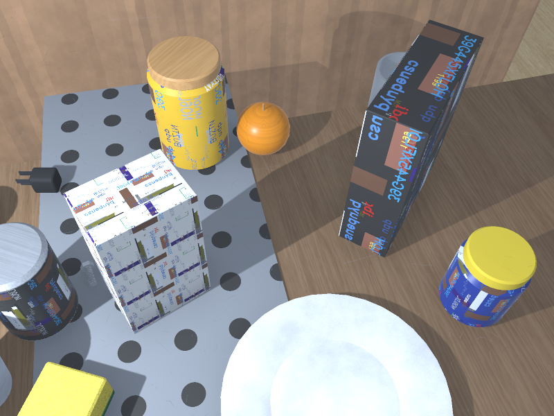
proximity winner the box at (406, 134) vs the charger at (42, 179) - the box
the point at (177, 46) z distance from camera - 23.5in
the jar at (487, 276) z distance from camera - 19.3in
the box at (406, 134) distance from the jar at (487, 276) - 6.1in
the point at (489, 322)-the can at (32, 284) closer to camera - the can at (32, 284)
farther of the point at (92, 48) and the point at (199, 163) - the point at (92, 48)
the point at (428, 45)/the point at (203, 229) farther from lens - the point at (203, 229)
